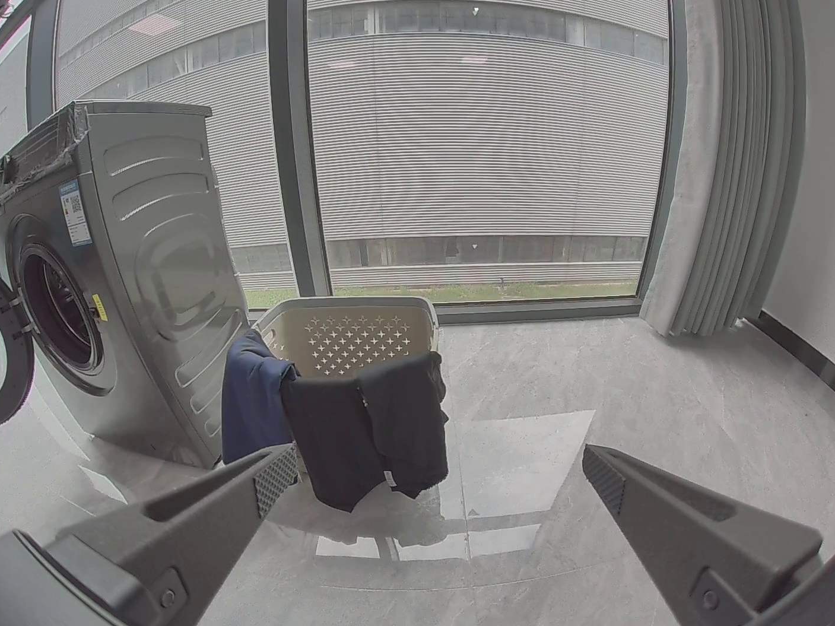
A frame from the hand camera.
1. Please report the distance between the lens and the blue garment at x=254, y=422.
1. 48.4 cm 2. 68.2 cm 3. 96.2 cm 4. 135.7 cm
1
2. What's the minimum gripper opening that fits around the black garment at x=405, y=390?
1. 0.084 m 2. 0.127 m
2
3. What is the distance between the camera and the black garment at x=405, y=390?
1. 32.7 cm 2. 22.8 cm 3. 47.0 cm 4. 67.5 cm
3
